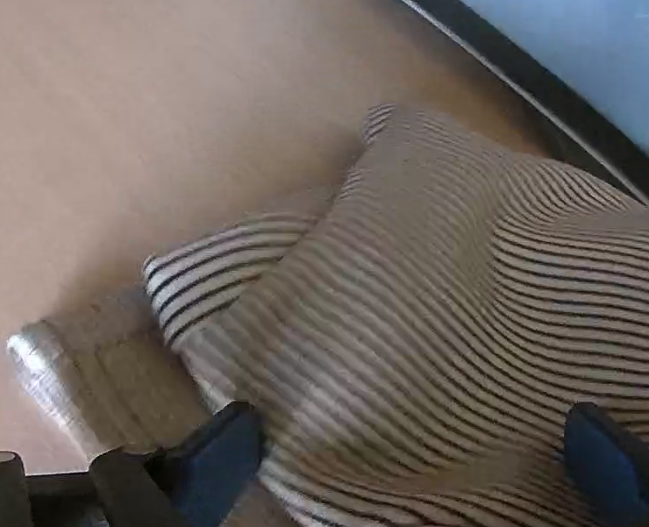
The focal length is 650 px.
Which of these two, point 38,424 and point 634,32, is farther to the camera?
point 634,32

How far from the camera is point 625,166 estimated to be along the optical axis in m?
0.326

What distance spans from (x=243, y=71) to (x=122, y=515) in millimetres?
229

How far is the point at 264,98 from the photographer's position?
272 mm

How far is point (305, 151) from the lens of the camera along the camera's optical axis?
0.258 m

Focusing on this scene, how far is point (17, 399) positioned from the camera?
147 mm

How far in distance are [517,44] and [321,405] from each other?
0.272 metres

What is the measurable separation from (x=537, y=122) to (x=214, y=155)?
20.7 centimetres

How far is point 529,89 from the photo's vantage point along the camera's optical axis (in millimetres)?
339

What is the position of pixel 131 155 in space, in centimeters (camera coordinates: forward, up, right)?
(21.8, 3.6, -6.6)

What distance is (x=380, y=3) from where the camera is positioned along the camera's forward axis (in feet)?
1.269

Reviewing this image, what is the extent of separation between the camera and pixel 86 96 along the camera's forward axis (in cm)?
23.1

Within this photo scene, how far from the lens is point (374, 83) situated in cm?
31.6

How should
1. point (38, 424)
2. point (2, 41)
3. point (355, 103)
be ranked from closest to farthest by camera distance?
point (38, 424), point (2, 41), point (355, 103)

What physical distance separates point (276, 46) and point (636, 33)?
0.180m

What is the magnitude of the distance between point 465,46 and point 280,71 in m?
0.120

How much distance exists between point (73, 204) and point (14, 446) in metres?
0.082

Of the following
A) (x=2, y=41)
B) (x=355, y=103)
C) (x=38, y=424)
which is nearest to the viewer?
(x=38, y=424)

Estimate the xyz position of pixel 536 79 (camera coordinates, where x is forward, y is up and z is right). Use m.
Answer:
(0.339, 0.101, 0.113)

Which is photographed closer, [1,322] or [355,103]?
[1,322]

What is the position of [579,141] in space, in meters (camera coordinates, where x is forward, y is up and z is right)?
(0.334, 0.066, 0.134)

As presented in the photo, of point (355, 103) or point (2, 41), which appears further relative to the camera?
point (355, 103)

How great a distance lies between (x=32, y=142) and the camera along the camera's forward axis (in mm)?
206
